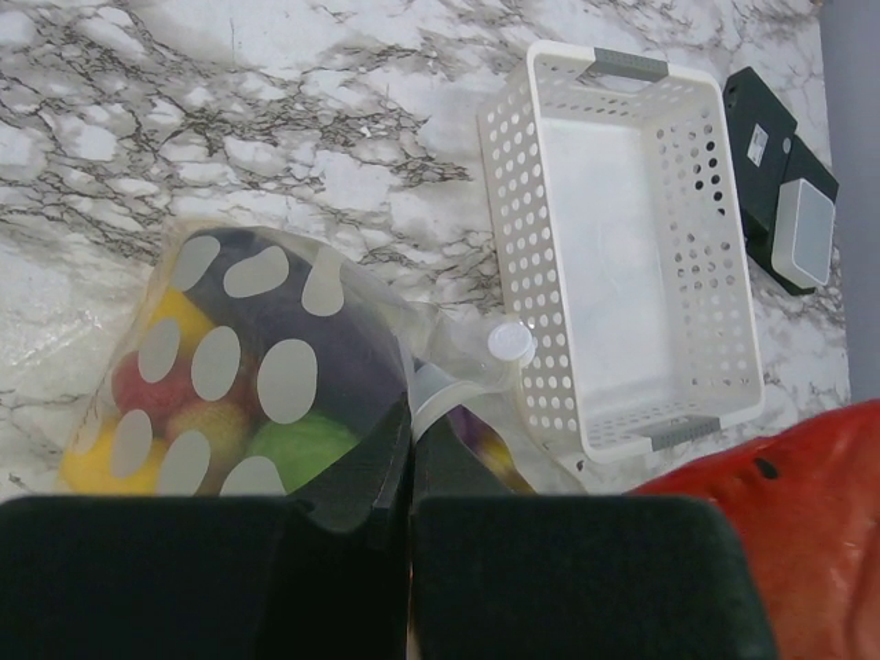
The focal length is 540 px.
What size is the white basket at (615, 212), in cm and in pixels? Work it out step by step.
True size ≈ 29.5 cm
Opposite edges: (590, 48), (650, 450)
Size in the image = √((650 - 590)² + (450 - 48)²) = 406 px
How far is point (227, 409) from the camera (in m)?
0.19
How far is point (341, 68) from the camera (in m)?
0.39
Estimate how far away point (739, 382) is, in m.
0.47
